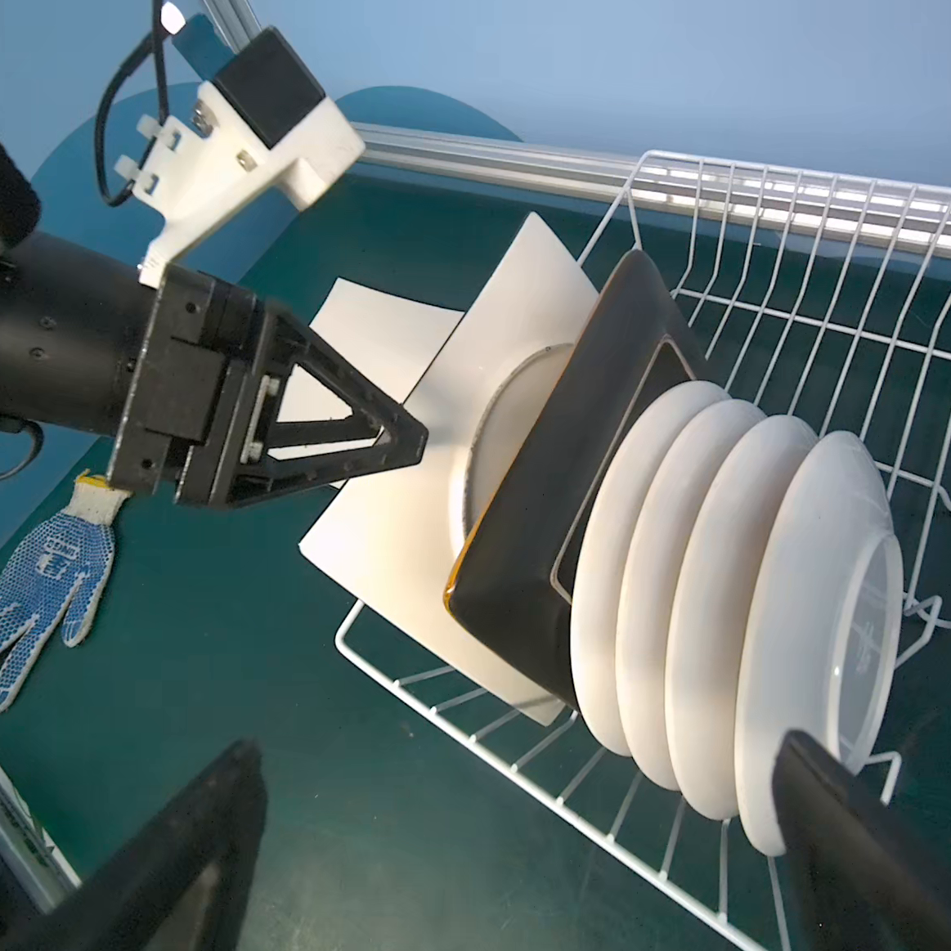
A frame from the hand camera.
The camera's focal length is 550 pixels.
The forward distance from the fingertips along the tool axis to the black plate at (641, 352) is 8.0 in.
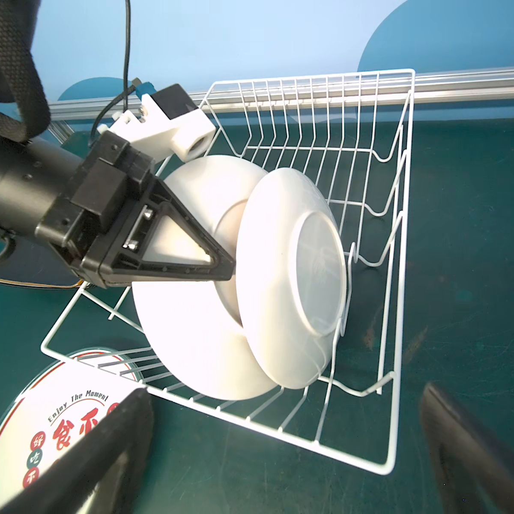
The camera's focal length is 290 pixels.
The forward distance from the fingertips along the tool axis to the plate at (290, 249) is 5.9 in.
